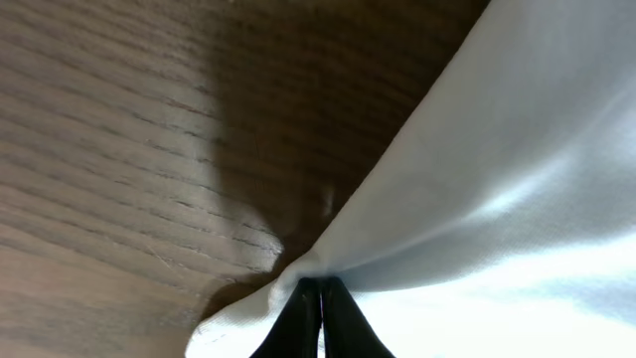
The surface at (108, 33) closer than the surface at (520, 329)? Yes
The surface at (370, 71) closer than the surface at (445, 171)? Yes
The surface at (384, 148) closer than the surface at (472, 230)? Yes
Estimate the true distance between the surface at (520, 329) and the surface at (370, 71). Around 4.3 inches
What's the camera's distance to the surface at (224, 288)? Around 3.9 inches
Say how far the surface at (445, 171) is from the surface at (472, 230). Around 0.9 inches
